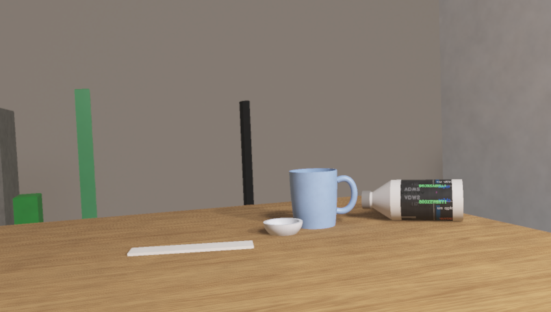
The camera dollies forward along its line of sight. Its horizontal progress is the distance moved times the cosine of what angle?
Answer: 3 degrees.
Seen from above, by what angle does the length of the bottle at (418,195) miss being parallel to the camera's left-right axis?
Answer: 17 degrees.
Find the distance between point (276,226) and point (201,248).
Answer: 12.2 cm.
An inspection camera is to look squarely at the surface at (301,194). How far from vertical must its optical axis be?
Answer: 87 degrees.
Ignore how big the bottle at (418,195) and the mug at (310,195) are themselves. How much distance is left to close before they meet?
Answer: 2.0 cm.
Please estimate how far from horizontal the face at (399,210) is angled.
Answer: 65 degrees.
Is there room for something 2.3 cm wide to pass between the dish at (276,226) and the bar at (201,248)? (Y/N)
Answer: Y.
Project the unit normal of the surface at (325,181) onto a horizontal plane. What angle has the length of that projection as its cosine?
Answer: 1 degree.
